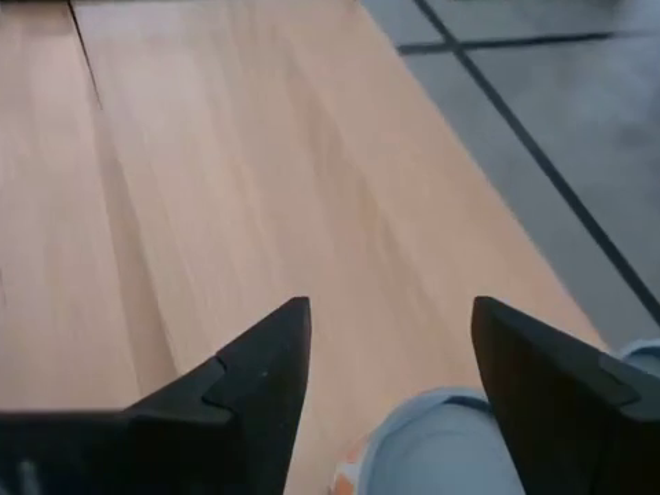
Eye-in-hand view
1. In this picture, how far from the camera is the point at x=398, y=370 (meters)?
0.197 m
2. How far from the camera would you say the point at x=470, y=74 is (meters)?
2.010 m
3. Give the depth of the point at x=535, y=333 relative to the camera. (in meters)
0.081 m
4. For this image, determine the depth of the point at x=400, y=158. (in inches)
10.4 in
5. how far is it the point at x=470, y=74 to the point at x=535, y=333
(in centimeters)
218.2 cm
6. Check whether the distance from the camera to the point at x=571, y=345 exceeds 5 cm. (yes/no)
yes
